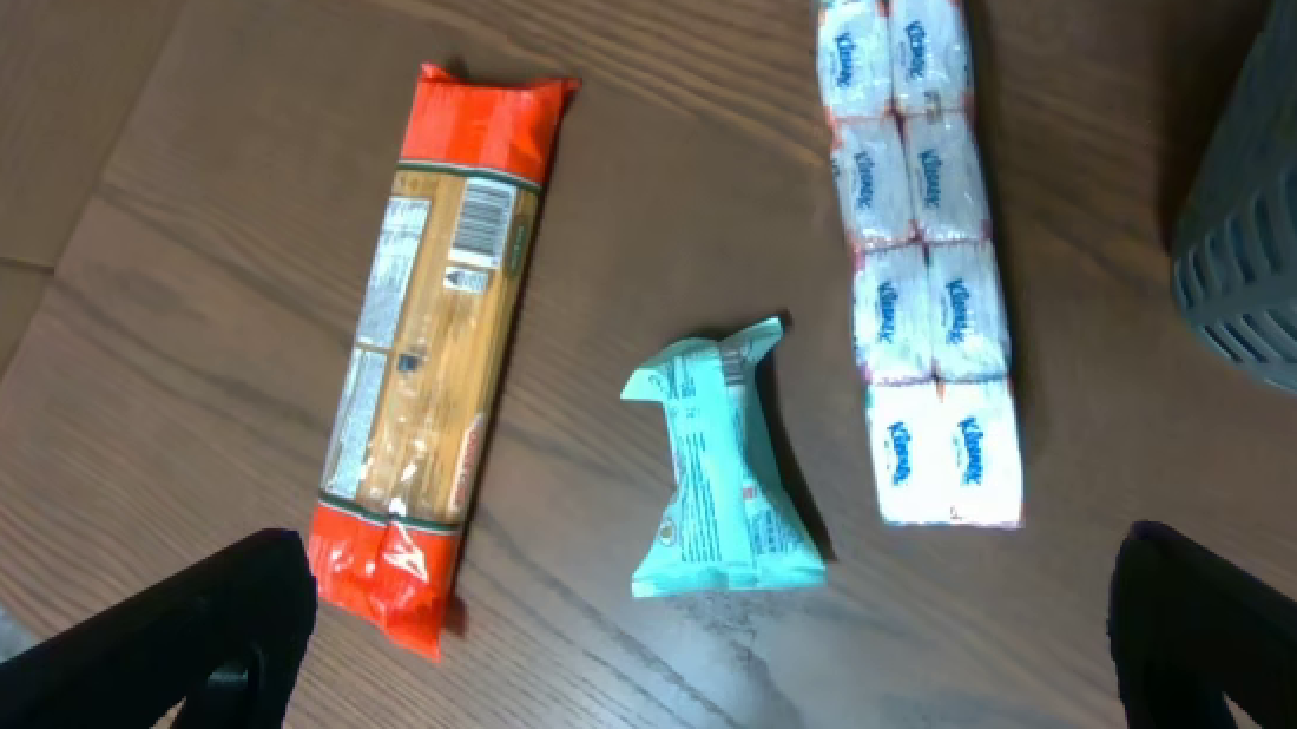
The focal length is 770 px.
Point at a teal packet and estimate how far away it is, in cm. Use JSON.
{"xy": [734, 543], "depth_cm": 33.4}
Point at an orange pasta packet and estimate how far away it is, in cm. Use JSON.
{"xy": [472, 166], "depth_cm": 39.6}
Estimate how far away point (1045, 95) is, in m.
0.359
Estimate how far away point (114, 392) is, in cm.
48.5
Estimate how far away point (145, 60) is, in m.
0.510
